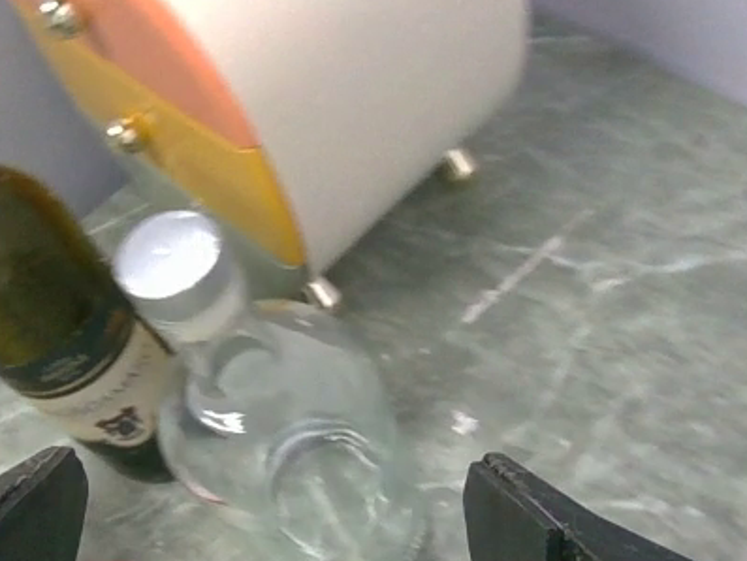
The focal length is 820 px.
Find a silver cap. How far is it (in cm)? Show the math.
Location: (177, 272)
Edges: (145, 221), (217, 324)
Apparent size = √((217 − 145)² + (324 − 221)²) = 126 px
Actual size ≈ 3.9 cm
Distance = focal length × actual size ÷ apparent size = 820 × 3.9 ÷ 126 = 25.4 cm
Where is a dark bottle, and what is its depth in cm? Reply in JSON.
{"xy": [6, 275], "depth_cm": 32.4}
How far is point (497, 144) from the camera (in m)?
0.535
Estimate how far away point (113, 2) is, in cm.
33.7
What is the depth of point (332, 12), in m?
0.337
